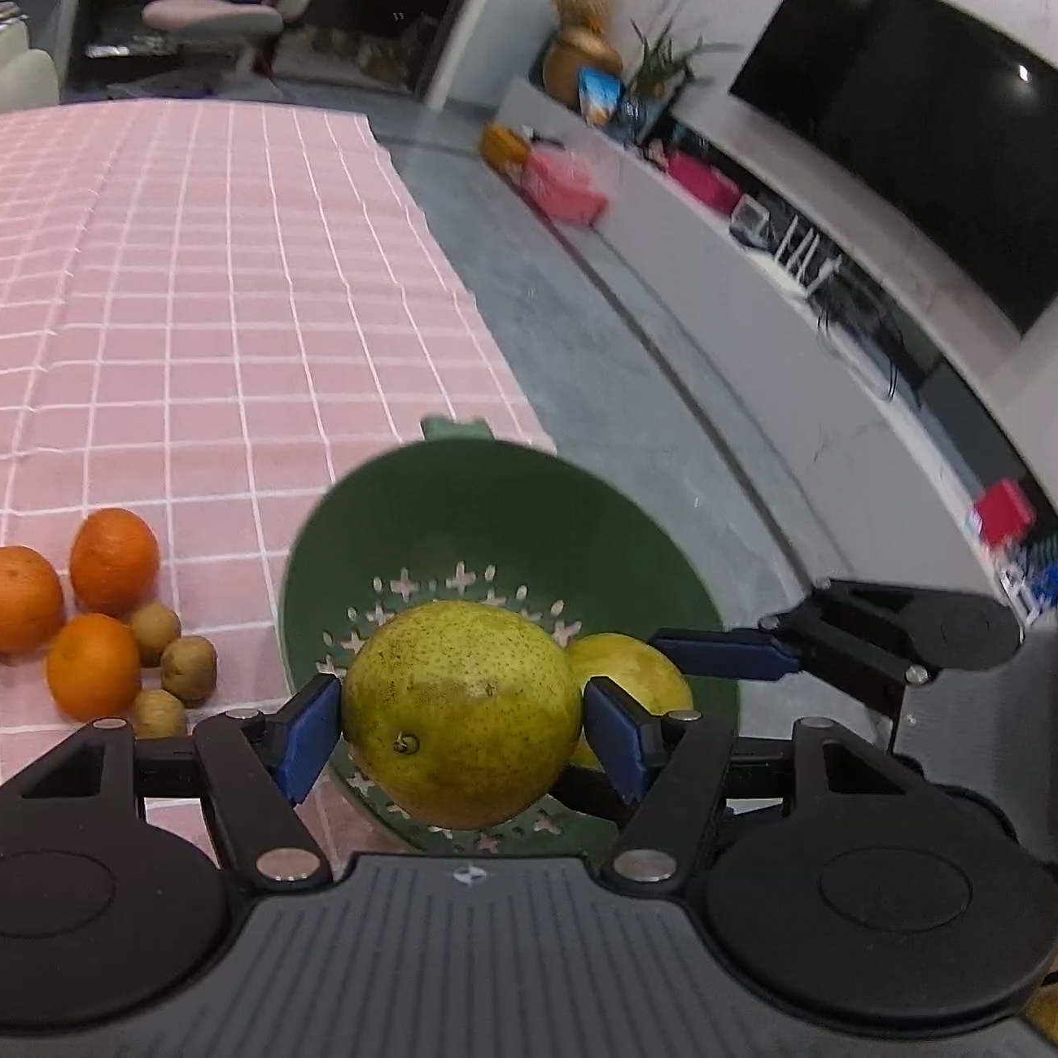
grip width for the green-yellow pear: 2.1 inches
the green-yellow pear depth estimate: 4.9 inches
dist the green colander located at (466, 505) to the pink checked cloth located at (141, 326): 10.5 inches
